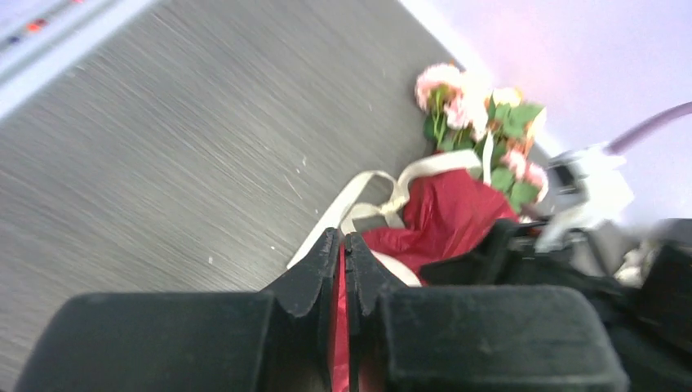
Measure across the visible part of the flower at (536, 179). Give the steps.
True size ≈ 5.8 cm
Opposite edges: (529, 164), (544, 194)
Apparent size = √((544 − 529)² + (194 − 164)²) = 34 px
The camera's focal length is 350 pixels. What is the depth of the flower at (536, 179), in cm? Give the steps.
Depth = focal length × true size ÷ apparent size = 350 × 5.8 ÷ 34 = 59.7 cm
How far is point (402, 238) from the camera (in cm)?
45.3
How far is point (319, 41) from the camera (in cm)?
51.0
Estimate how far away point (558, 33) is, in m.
0.565
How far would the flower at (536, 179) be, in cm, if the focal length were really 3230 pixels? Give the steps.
Depth = focal length × true size ÷ apparent size = 3230 × 5.8 ÷ 34 = 551.0 cm
